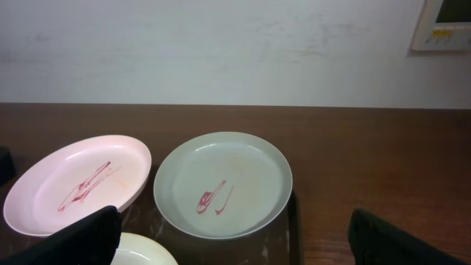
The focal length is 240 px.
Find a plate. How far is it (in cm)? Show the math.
Position in the image: (223, 183)
Edges: (154, 185), (291, 185)
Size in the image = 291 − 154 = 137 px
True size ≈ 18.8 cm
Distance from the camera = focal length × true size / size in the image = 240 × 18.8 / 137 = 32.9 cm
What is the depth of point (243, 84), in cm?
61.3
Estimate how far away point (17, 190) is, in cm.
32.5
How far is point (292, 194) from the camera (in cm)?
34.0
